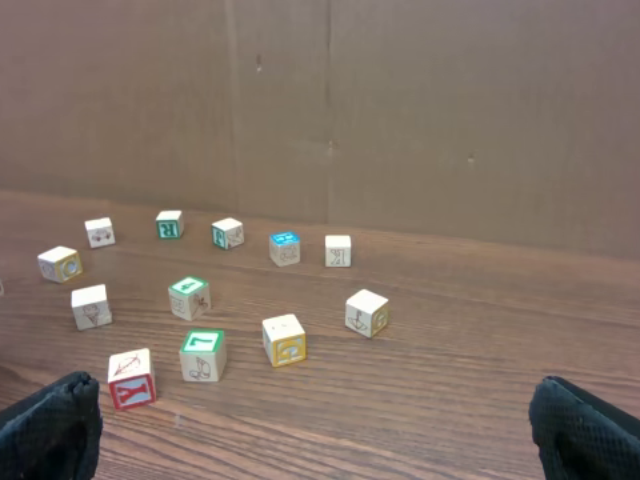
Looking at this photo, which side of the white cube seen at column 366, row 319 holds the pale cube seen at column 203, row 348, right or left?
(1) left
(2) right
1
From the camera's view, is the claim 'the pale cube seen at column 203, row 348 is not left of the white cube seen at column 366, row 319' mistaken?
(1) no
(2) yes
2
